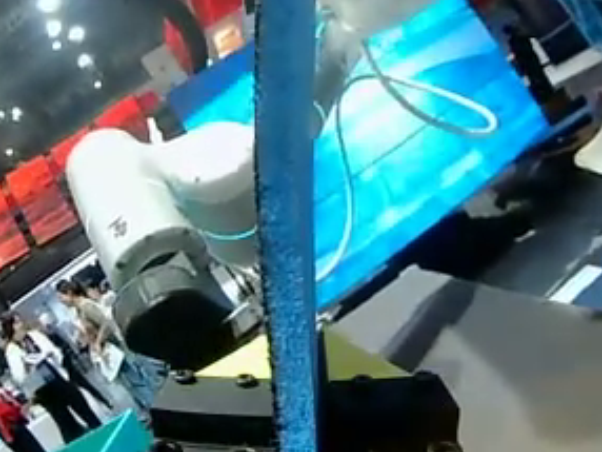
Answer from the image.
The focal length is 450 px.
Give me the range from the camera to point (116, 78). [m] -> 6.336 m, roughly.
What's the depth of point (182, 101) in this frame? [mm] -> 2205 mm or so.
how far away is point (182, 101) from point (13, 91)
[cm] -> My estimate is 477.1 cm.
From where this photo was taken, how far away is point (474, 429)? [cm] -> Point (474, 429) sits about 38.5 cm away.
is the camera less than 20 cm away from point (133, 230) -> No
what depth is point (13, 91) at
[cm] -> 521.1 cm or so.
